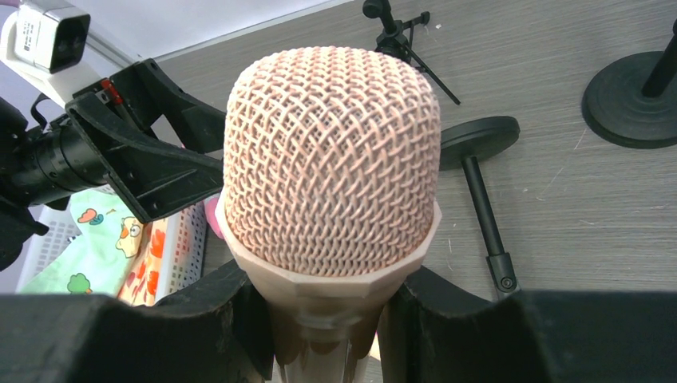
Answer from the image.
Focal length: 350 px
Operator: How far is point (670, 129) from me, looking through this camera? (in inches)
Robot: 13.2 inches.
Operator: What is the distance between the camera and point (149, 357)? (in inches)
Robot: Maybe 1.7 inches.
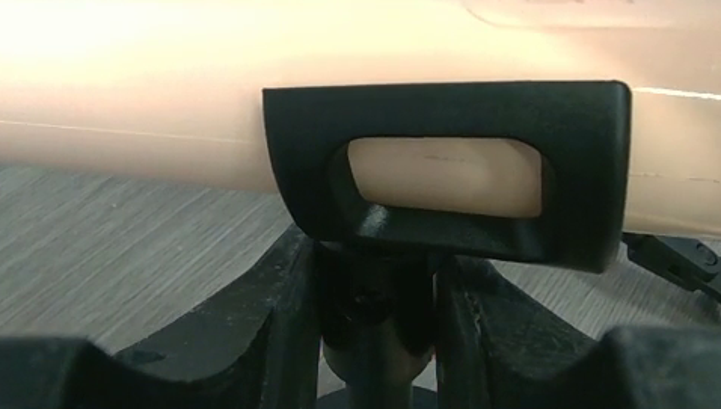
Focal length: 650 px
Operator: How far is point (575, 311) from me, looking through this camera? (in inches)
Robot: 12.2 inches.
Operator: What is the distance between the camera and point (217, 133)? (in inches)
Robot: Maybe 3.6 inches.
